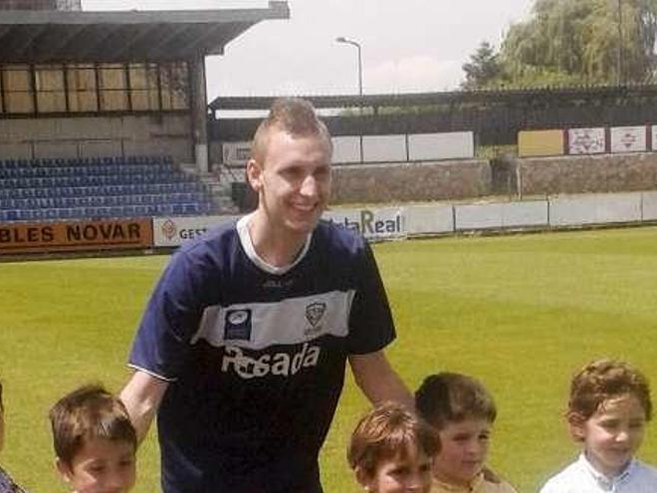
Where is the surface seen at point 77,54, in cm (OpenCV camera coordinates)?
(-967, -739, 4481)

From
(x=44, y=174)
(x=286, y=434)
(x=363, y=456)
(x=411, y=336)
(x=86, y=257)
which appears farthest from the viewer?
(x=44, y=174)

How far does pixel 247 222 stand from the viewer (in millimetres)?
3994

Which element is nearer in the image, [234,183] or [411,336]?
[411,336]

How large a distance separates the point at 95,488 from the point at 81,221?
3366 cm

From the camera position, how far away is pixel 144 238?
121 ft

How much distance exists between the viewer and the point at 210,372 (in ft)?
13.2

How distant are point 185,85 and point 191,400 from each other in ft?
144

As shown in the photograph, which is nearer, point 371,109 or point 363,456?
point 363,456

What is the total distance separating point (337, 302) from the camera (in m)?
4.05

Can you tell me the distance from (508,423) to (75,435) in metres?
6.74

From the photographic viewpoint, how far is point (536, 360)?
42.9 ft

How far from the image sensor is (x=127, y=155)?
4657cm

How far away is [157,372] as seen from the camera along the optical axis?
3.91 meters

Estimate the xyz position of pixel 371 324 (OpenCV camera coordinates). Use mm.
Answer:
(153, 276, 4162)

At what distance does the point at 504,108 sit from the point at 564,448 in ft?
155

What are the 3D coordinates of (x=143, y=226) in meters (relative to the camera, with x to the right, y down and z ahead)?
(-5.85, -0.63, 36.94)

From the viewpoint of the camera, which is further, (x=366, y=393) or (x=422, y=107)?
(x=422, y=107)

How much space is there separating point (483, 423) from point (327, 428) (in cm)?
80

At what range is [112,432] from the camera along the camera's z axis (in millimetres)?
3561

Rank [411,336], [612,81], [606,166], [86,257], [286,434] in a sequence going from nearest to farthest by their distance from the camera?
[286,434]
[411,336]
[86,257]
[606,166]
[612,81]

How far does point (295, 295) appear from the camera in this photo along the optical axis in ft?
13.0

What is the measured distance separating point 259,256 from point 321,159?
0.46 m
